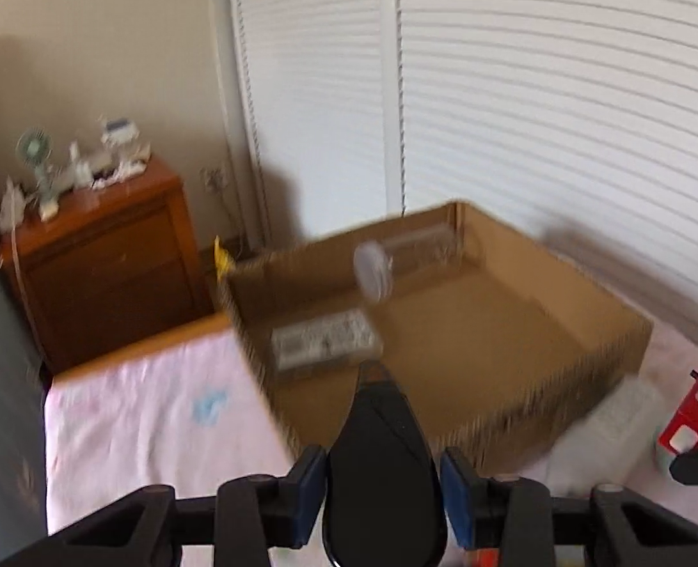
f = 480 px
> Estimate the distance from the camera to the spot at (209,402). (Unit: cm)
36.7
> what depth is the wooden nightstand near (102,271) at
(Unit: cm)
102.6
> How far is the spot at (69,335) from me, looking through this camera in cm?
102.8
